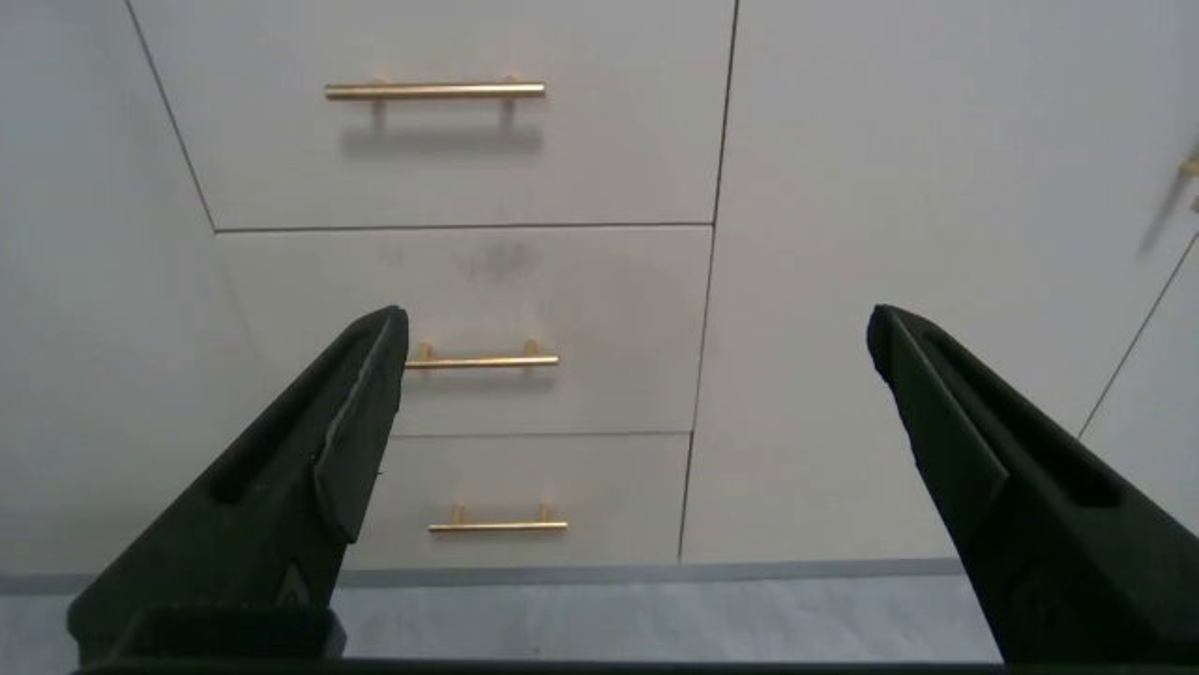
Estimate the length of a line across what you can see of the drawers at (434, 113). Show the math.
Real size ~ 39.2 cm
Opposite edges: (177, 113), (716, 113)
Apparent size = 716 - 177 = 539 px
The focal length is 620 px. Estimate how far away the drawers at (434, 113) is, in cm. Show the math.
Depth = focal length * real size / apparent size = 620 * 39.2 / 539 = 45.1 cm
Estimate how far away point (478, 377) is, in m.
0.589
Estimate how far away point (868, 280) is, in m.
0.534
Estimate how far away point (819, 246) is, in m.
0.514
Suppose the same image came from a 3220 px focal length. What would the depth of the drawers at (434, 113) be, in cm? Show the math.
Depth = focal length * real size / apparent size = 3220 * 39.2 / 539 = 234.2 cm
